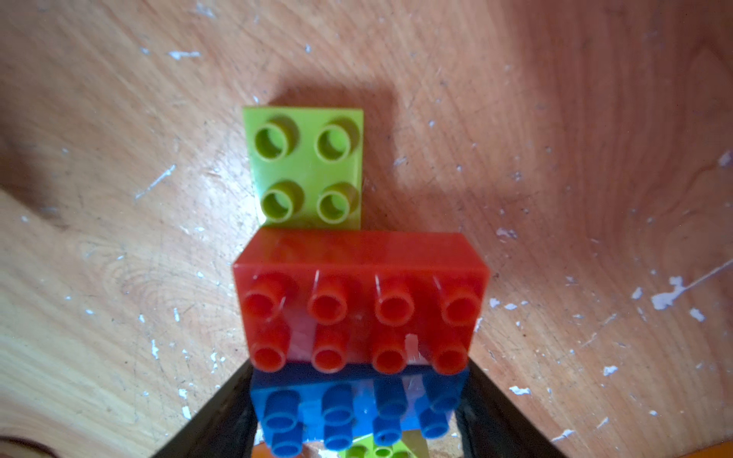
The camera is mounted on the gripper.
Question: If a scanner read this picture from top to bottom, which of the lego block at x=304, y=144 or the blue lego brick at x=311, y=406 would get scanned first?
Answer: the lego block

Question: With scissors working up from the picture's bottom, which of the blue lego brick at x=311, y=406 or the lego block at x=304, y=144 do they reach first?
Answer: the blue lego brick

